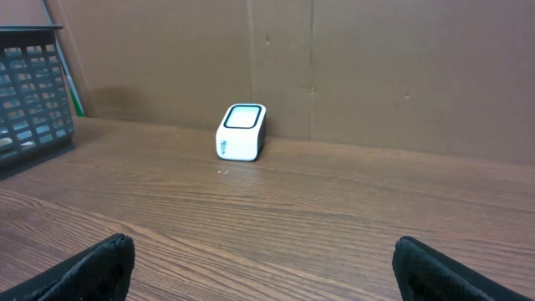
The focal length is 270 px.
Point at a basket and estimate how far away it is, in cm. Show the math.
Pixel: (36, 119)
Endpoints: (36, 26), (36, 154)
Size in pixels = 154 - 26 = 128 px
Physical size ≈ 26.5 cm
Depth = focal length × physical size / size in pixels = 270 × 26.5 / 128 = 55.9 cm
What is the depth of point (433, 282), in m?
0.073
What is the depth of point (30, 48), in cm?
53.8
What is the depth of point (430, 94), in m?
0.519
